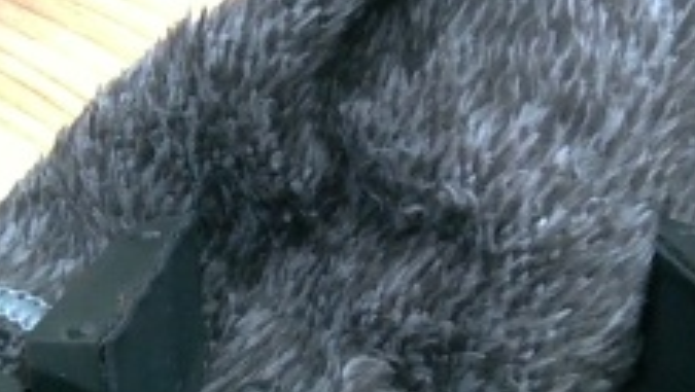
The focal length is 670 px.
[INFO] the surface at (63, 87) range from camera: 13.9 centimetres
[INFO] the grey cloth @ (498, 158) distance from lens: 9.7 centimetres
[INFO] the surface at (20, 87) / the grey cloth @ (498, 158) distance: 10.0 centimetres
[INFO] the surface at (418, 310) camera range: 8.5 centimetres
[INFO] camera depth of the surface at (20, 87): 13.9 centimetres
